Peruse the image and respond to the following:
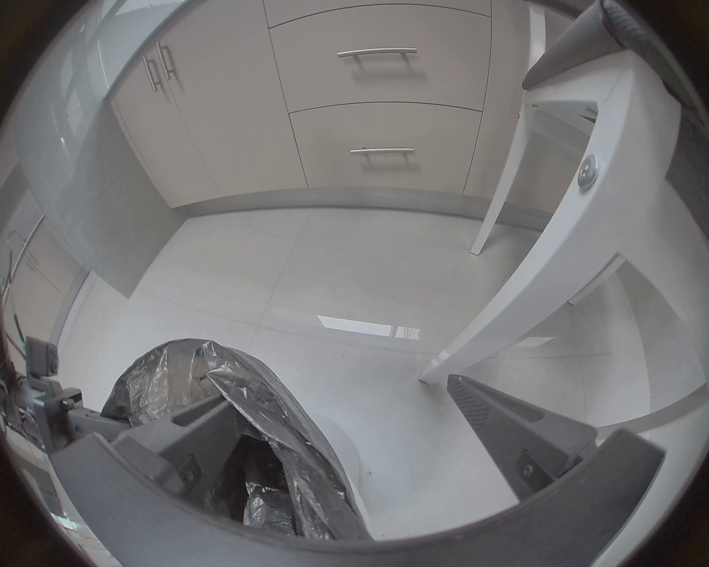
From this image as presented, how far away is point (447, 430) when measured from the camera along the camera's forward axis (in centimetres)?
26.8

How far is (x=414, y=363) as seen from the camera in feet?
1.131

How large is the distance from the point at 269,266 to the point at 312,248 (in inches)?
5.44

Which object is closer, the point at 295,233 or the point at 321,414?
the point at 321,414

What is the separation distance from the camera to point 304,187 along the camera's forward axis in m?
0.541

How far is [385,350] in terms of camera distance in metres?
0.365

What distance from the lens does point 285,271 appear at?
1.655 ft

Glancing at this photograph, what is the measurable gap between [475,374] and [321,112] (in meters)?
0.666

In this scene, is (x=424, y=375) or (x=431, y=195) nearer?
(x=424, y=375)

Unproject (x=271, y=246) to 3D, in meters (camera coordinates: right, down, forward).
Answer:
(-0.265, -0.120, 0.570)

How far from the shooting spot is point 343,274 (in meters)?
0.480

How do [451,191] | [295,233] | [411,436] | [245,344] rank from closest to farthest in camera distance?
[411,436] < [245,344] < [451,191] < [295,233]

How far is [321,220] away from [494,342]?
59.5cm

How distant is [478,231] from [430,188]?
21.3 cm

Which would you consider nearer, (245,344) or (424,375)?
(424,375)

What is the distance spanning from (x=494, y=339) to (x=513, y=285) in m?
0.051

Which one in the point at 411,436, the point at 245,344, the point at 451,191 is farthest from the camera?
the point at 451,191

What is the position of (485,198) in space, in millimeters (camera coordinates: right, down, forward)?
(390, -259, 475)

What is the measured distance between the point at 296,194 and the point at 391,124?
0.401 m

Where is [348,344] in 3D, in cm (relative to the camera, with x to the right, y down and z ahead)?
(-1.5, 12.2, 37.9)

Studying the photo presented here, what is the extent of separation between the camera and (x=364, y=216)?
0.604m

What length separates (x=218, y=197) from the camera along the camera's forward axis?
23.80 inches

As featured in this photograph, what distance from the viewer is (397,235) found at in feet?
1.775
